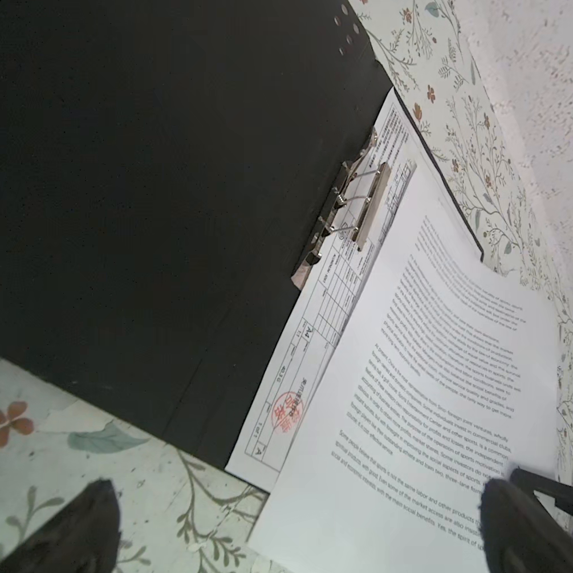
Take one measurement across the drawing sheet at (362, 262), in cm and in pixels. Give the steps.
True size ≈ 28.6 cm
Edges: (262, 488), (418, 137)
Size in the image = √((418 - 262)² + (488 - 137)²) = 384 px
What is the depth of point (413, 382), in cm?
31.0
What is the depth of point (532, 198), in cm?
59.0
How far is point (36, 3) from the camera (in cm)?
14.7
